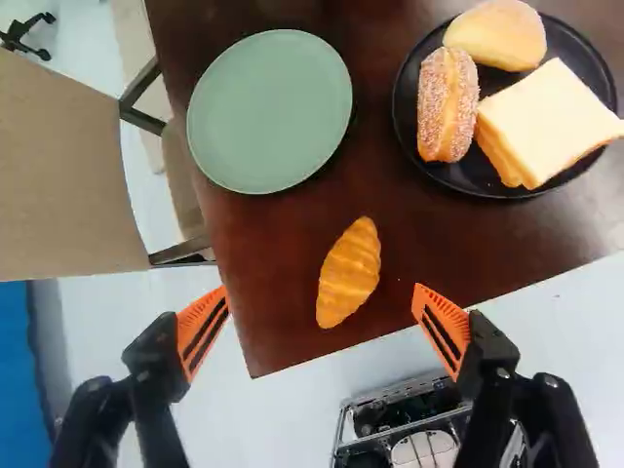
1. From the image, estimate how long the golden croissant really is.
close to 143 millimeters
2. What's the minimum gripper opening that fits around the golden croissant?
Approximately 67 millimeters.
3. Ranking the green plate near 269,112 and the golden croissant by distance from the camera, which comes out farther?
The green plate is the farther one.
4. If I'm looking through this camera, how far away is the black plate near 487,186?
I'd estimate 283 millimeters.
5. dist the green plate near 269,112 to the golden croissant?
They're about 271 millimeters apart.
